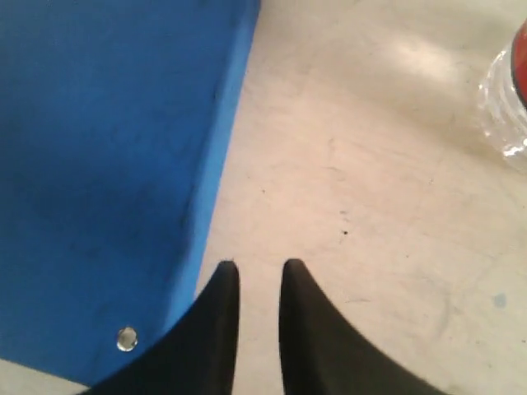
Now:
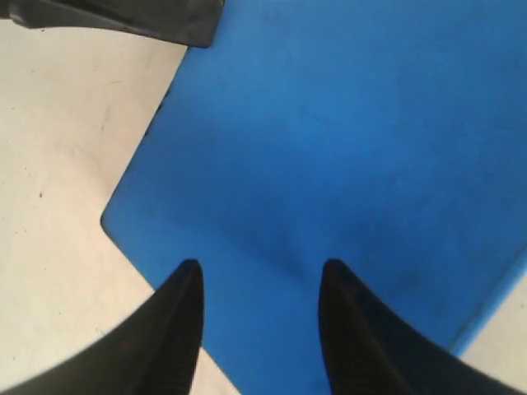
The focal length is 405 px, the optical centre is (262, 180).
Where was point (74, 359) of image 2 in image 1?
on the gripper
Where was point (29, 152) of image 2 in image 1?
out of view
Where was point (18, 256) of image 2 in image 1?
out of view
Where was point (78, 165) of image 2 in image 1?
out of view
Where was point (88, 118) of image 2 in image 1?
out of view
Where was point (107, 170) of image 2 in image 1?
out of view
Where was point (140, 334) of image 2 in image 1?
on the gripper
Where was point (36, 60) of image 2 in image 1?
out of view
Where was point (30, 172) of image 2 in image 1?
out of view
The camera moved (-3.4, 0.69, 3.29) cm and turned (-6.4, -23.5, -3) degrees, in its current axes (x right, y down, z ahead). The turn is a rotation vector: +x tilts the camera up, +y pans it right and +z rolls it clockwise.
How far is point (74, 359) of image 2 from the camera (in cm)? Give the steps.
Same point in image 1: it moves with the camera, so can't triangulate
Depth ≈ 6.8 cm
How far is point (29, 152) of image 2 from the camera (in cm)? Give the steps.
Same point in image 1: out of view, so can't triangulate
Depth ≈ 28.4 cm
